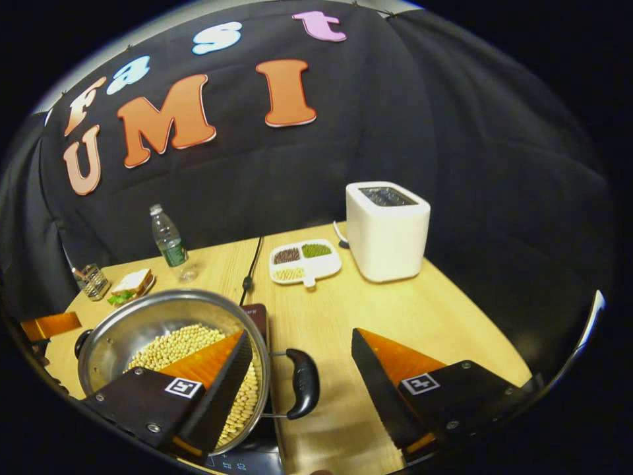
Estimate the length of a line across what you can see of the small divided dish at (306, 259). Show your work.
Actual span: about 15.8 cm
Opposite edges: (269, 270), (340, 258)
Span in pixels = sqrt((340 - 269)^2 + (270 - 258)^2) = 72 px
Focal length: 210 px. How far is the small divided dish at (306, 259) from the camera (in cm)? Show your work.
Depth = focal length * actual span / span in pixels = 210 * 15.8 / 72 = 46.1 cm
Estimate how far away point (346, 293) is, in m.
0.370
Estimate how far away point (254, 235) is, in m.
0.736
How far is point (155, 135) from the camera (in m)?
0.492
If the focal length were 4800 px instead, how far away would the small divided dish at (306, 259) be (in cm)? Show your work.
Depth = focal length * actual span / span in pixels = 4800 * 15.8 / 72 = 1053.3 cm
